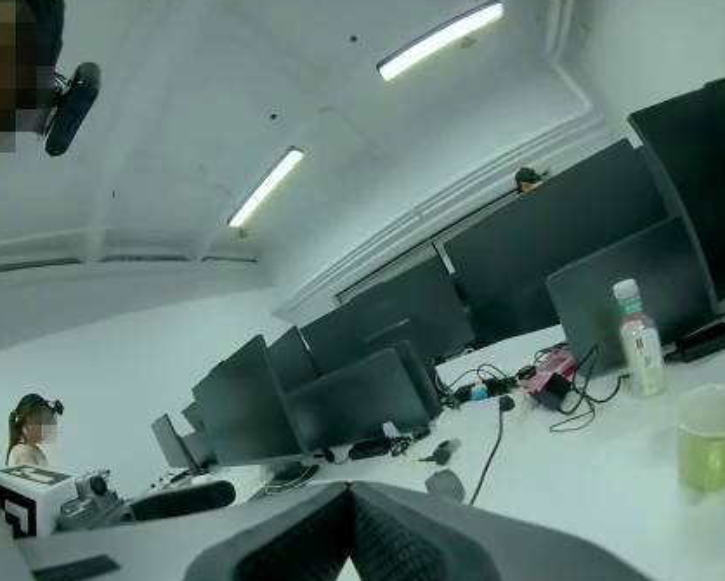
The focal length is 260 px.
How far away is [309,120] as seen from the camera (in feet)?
8.644

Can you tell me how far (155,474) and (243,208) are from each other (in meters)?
2.861

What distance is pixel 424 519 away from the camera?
0.058m

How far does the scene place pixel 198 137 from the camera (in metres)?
2.268

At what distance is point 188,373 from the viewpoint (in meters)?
2.554

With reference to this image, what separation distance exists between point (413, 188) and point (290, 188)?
1638mm

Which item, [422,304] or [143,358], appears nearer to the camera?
[422,304]

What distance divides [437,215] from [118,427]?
4.247 metres

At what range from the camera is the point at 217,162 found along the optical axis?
2.648 meters

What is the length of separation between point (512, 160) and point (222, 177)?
3.377m

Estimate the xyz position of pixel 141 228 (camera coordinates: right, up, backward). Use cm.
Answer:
(-271.2, 89.8, -271.7)

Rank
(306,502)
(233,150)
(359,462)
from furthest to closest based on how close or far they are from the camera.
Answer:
(233,150)
(359,462)
(306,502)

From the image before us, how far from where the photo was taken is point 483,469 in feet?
1.247

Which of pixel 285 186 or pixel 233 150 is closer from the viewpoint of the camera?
pixel 233 150

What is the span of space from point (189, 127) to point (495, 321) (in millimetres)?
2959

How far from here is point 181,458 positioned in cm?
103.2

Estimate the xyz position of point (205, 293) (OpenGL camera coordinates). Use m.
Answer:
(-2.198, 0.017, -3.379)

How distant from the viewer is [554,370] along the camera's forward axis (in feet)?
1.791

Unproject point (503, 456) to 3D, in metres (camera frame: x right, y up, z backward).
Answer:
(0.266, -0.294, -0.385)

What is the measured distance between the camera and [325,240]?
392.7 cm

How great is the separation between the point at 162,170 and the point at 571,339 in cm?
340.8

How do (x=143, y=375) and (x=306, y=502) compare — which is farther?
(x=143, y=375)

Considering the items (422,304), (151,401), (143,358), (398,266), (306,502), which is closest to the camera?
(306,502)
